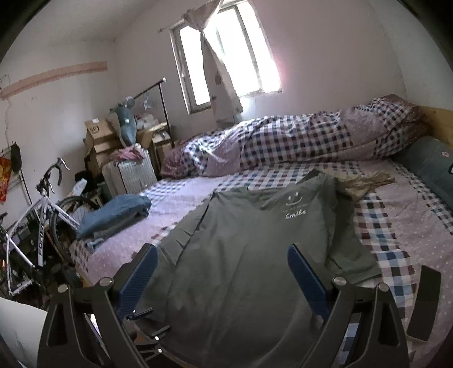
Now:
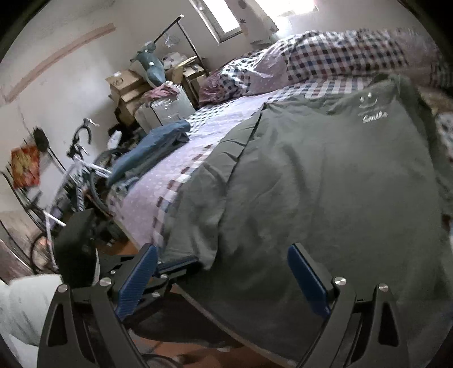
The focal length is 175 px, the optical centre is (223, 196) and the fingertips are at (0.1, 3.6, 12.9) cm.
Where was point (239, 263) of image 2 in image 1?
[183, 316]
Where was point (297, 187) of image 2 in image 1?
[221, 272]
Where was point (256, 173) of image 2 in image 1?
[196, 259]
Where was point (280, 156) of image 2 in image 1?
[215, 248]
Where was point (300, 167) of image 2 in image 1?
[225, 259]
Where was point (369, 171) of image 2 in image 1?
[273, 262]
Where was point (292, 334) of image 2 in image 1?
[218, 357]
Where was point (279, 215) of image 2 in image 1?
[208, 289]
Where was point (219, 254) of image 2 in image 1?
[167, 313]
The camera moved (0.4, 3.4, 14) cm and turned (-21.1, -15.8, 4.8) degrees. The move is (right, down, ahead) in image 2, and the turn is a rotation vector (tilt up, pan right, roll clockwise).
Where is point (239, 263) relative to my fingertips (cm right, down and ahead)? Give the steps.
In image 1: (183, 316)
Lens distortion: too large to triangulate
Estimated depth ≈ 20.0 cm
Right of the camera ≈ 2.0 cm
Down from the camera ≈ 8.1 cm
Offset = (right, down, depth) − fingertips = (2.0, 8.1, 20.0) − (0.1, 3.6, 12.9) = (1.9, 4.5, 7.1) cm
Between the fingers? no
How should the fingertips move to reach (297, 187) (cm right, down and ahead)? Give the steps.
In image 1: (221, 272)
Lens distortion: too large to triangulate
Estimated depth ≈ 20.7 cm
Right of the camera ≈ 9.3 cm
Down from the camera ≈ -1.2 cm
Offset = (right, down, depth) − fingertips = (9.3, -1.2, 20.7) − (0.1, 3.6, 12.9) = (9.2, -4.8, 7.8) cm
Between the fingers? no
